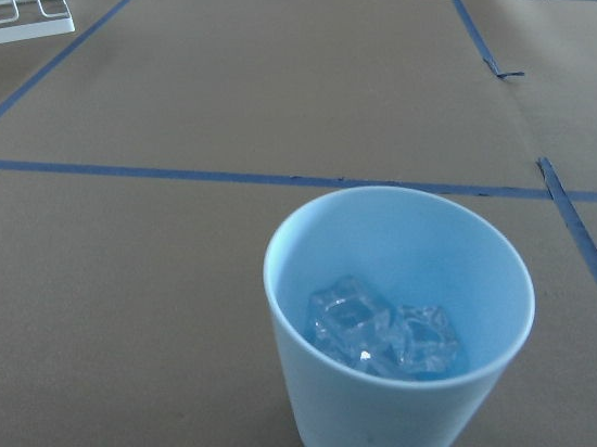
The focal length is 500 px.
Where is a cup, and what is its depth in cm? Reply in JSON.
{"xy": [415, 245], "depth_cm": 18.8}
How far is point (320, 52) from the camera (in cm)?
48.9
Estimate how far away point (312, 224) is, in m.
0.177
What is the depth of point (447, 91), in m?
0.425
